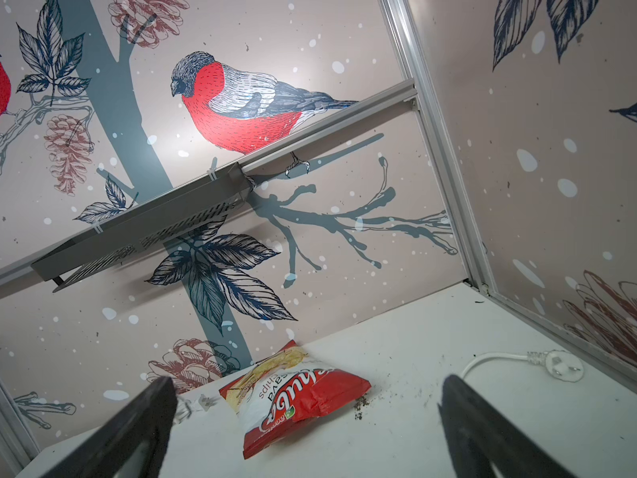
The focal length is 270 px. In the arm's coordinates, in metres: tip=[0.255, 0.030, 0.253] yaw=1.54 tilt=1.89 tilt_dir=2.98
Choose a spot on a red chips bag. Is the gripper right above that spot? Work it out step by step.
Red chips bag: pixel (290, 397)
Going straight down, the gripper lands: below the picture
Error right in the picture ≈ -0.097 m
Error up in the picture ≈ 0.277 m
Picture right, in the arm's axes = (cos(yaw), sin(yaw)) = (cos(1.54), sin(1.54)) = (0.031, 1.000)
Picture up, in the arm's axes = (-sin(yaw), cos(yaw)) = (-1.000, 0.031)
Move = error right × picture right + error up × picture up = -0.097 × (0.031, 1.000) + 0.277 × (-1.000, 0.031) = (-0.280, -0.088) m
Target = tip + move = (0.255, 0.030) + (-0.280, -0.088) = (-0.025, -0.058) m
Distance to move = √((-0.280)² + (-0.088)²) = 0.294 m
Lined up (within 0.02 m)? 0.294 ≥ 0.02, so no
